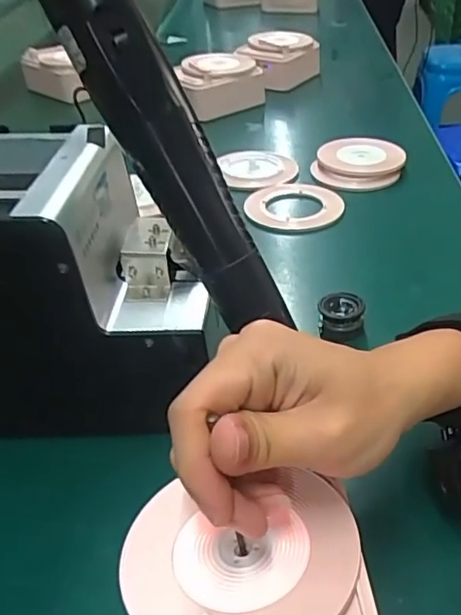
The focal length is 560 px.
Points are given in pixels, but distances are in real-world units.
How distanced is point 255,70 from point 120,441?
642mm

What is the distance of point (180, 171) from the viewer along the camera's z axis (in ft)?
0.977

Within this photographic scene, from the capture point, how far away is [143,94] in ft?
0.940

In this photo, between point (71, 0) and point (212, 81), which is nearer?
point (71, 0)

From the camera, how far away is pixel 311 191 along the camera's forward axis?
0.630m

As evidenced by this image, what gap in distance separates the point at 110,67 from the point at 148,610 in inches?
9.19

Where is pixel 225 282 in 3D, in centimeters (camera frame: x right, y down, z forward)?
(0.0, -1.1, 31.6)

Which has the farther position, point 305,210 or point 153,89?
point 305,210

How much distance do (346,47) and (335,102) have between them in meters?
0.262

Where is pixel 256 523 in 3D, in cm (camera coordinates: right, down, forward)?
(1.0, 8.7, 21.7)

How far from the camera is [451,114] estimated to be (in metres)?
1.907

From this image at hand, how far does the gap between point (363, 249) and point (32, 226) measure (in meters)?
0.324

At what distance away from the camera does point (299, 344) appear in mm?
233

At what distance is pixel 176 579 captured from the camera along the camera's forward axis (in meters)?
0.230

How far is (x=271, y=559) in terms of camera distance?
0.764 ft

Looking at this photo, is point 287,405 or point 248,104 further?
point 248,104

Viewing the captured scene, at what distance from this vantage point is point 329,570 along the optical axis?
0.225m

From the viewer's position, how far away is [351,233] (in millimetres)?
557

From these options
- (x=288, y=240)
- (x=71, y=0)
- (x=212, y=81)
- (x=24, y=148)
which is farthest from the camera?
(x=212, y=81)

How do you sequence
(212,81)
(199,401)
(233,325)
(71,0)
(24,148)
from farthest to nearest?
1. (212,81)
2. (24,148)
3. (233,325)
4. (71,0)
5. (199,401)

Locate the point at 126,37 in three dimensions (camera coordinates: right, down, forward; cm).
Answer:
(-4.0, -11.1, 27.9)

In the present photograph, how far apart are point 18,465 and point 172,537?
0.514 ft

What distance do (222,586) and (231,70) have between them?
746mm
